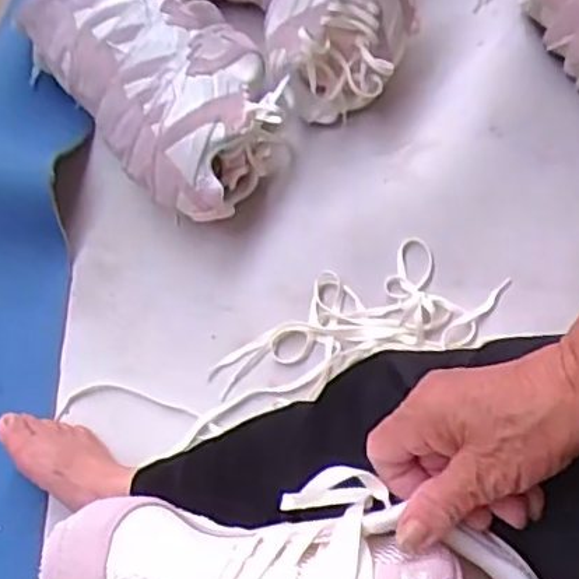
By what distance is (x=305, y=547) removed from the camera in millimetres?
368

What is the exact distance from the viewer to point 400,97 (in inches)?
36.53

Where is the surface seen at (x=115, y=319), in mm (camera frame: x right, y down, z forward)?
(-190, 33, 878)

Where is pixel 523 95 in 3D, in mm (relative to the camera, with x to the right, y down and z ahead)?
(261, -215, 885)

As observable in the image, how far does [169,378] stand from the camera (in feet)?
2.74

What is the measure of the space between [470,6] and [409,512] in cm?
86.1

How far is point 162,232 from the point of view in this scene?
0.92 meters

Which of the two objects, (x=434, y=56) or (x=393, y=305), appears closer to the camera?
(x=393, y=305)

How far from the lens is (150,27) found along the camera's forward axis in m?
0.92

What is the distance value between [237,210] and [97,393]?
25.4cm

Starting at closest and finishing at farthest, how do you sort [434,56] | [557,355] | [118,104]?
[557,355] → [118,104] → [434,56]

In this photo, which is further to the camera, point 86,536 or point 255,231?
point 255,231

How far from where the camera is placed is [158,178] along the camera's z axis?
0.87m

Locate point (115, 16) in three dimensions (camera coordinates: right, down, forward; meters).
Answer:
(-0.201, -0.316, 0.946)

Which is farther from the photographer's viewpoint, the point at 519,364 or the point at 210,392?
the point at 210,392

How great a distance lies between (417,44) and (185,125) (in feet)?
1.09

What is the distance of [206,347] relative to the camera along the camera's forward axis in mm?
846

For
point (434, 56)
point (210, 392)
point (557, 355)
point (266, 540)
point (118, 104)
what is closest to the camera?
point (557, 355)

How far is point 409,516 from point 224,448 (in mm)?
285

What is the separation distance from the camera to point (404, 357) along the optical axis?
0.47m

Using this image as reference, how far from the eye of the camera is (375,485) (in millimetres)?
376

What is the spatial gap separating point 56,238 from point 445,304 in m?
0.45

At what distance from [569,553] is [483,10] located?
2.767ft
